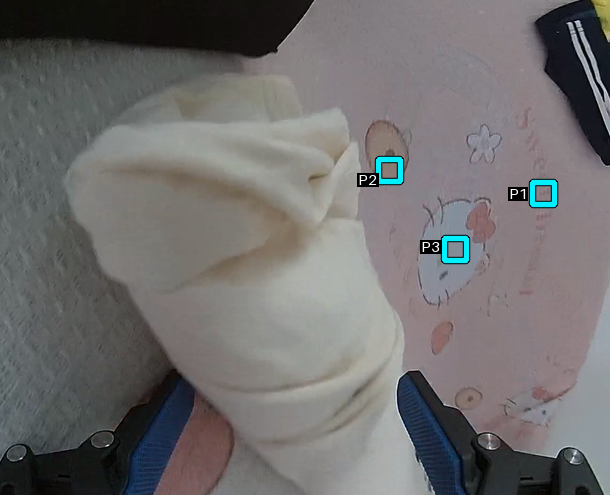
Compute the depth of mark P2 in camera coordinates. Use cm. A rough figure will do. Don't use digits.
thirty-five centimetres
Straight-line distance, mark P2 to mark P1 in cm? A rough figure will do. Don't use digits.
thirty-one centimetres
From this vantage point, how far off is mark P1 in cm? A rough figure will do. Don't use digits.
forty-three centimetres
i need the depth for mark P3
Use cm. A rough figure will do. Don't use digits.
forty-five centimetres
